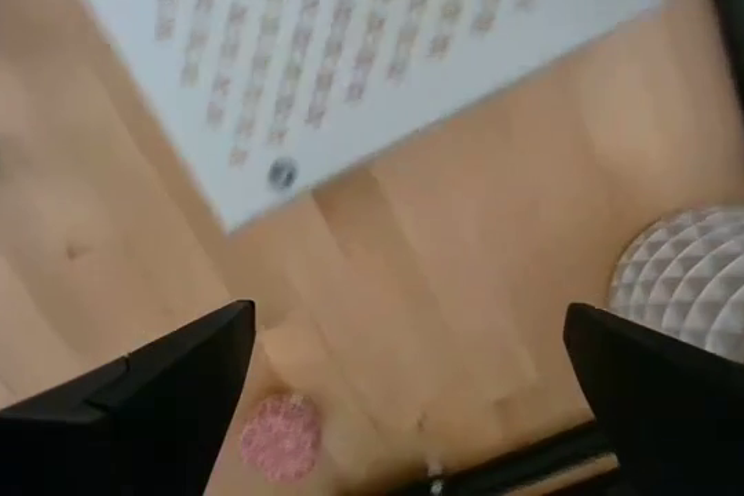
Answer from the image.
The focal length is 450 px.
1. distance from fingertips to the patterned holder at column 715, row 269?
0.224 m
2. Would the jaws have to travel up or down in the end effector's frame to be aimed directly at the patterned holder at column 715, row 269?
down
